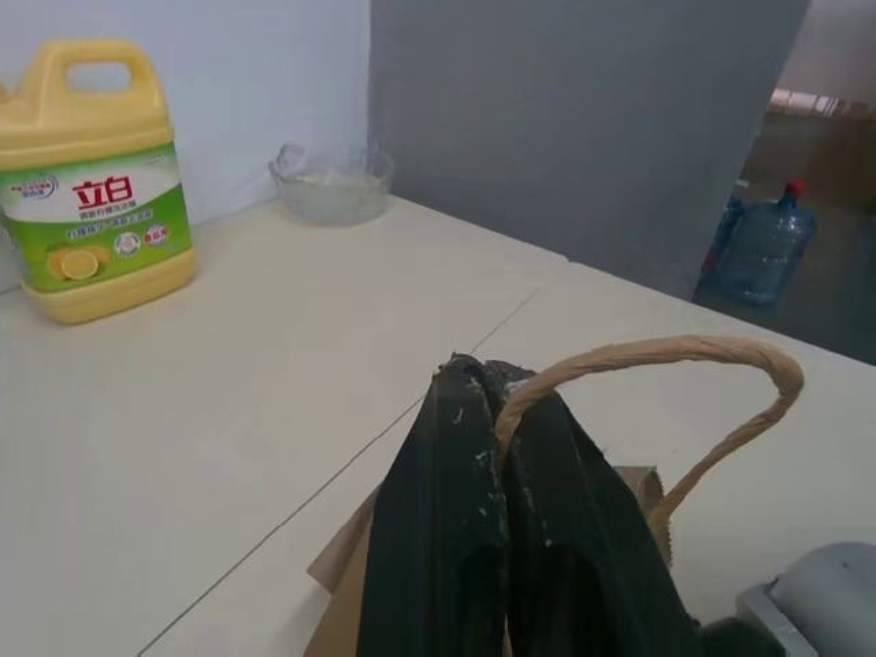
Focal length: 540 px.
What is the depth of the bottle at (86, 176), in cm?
44.1
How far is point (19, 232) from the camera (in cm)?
42.5
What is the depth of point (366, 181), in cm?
74.4
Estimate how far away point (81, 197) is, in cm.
43.4
